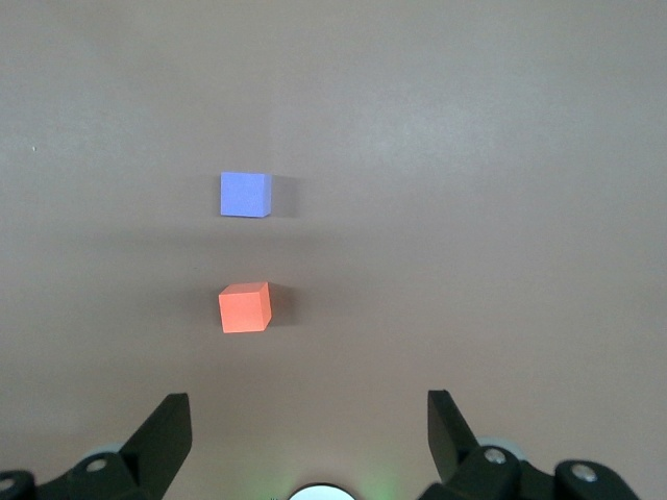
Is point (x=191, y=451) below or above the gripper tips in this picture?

Below.

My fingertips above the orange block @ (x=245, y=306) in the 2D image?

No.

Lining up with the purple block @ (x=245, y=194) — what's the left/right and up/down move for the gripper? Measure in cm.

Left by 11 centimetres / up by 9 centimetres.

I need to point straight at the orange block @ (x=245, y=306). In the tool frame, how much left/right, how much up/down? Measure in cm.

Left by 12 centimetres / down by 7 centimetres.

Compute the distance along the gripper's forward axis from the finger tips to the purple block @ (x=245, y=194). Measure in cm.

About 41 centimetres.

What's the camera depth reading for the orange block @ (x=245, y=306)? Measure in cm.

About 59 centimetres.

